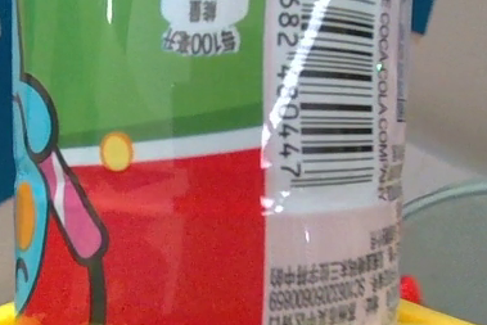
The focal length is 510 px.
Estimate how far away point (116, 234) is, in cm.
5.8
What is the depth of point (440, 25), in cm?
71.5
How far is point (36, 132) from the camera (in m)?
0.064
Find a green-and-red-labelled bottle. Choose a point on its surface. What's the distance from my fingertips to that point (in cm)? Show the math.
Where the fingertips would meet: pixel (200, 320), depth ≈ 9.4 cm
Green-and-red-labelled bottle: pixel (204, 147), depth ≈ 5.8 cm
Ahead = object depth − fingertip depth = 5.8 − 9.4 = -3.6 cm
Right of the fingertips ≈ 0.0 cm
Down from the fingertips ≈ -3.3 cm
Distance = √(ahead² + right² + down²) = √((-3.6)² + 0.0² + (-3.3)²) = 4.9 cm
